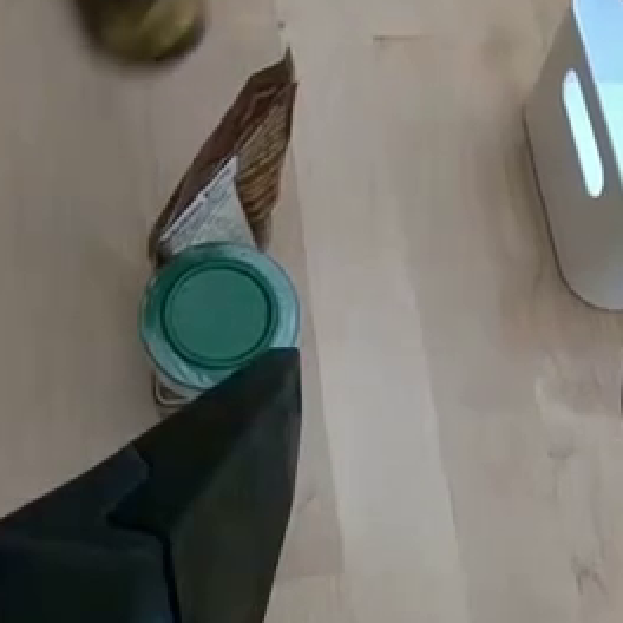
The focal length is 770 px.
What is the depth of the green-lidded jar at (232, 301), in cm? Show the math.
Actual span ≈ 4.3 cm
Edge pixels: (145, 346), (284, 275)
Span in pixels = √((284 − 145)² + (346 − 275)²) = 156 px
Depth = focal length × actual span / span in pixels = 770 × 4.3 / 156 = 21.2 cm
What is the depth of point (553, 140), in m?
0.351
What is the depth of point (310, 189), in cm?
35.3
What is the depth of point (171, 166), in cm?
34.5
